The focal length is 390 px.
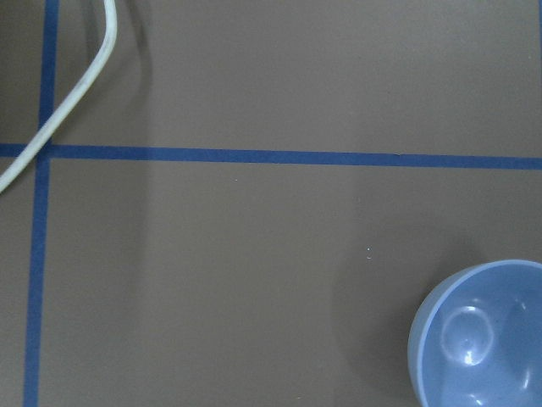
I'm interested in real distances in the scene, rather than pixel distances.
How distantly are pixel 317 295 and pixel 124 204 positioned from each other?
0.158 metres

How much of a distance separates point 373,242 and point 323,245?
1.55 inches

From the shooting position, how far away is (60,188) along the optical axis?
0.283 metres

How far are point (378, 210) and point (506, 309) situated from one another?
12.0 centimetres

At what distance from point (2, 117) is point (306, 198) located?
22.8cm

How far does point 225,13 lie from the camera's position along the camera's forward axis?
303 millimetres

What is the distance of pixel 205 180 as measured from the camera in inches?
11.58

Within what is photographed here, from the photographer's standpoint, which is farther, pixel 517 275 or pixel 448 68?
pixel 448 68

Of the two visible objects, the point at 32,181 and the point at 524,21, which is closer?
the point at 32,181

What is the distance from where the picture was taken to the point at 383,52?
0.314m

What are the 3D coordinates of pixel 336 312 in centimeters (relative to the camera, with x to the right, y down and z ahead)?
(5.0, 8.1, 29.8)

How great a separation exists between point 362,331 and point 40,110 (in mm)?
289

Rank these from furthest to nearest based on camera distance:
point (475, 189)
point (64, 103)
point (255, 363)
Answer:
point (475, 189), point (255, 363), point (64, 103)

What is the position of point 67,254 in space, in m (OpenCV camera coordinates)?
(-0.146, 0.036, 0.281)

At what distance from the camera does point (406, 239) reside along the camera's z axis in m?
0.307

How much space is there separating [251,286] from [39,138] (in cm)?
18.0

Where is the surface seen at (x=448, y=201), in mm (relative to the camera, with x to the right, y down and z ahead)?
(141, -3, 312)

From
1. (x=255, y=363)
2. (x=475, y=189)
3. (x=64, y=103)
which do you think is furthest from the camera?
(x=475, y=189)

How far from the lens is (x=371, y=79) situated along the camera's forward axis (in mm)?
311

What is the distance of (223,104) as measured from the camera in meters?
0.298

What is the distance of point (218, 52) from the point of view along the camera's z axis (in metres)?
0.300

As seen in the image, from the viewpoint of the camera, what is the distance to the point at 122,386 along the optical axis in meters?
0.280
